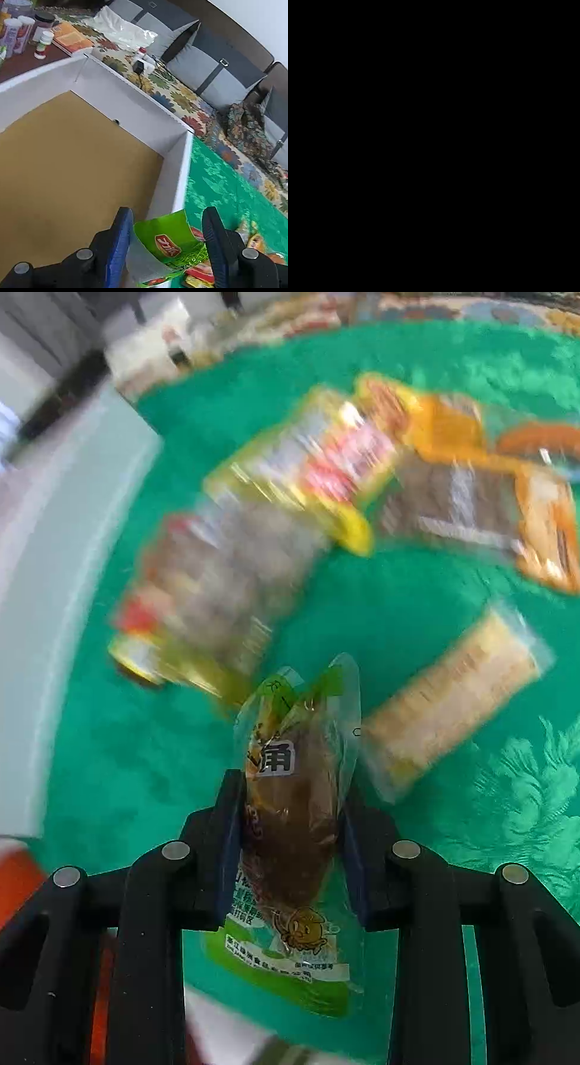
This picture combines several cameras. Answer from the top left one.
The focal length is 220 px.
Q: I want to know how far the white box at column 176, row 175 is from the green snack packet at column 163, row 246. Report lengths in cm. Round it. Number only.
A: 25
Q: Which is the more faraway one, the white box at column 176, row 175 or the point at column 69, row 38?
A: point at column 69, row 38
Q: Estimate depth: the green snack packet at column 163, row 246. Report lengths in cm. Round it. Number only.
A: 11
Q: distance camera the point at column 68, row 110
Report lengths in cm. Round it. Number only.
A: 44
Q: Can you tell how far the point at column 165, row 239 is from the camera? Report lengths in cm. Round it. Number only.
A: 11
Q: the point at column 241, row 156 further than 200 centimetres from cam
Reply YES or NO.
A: NO
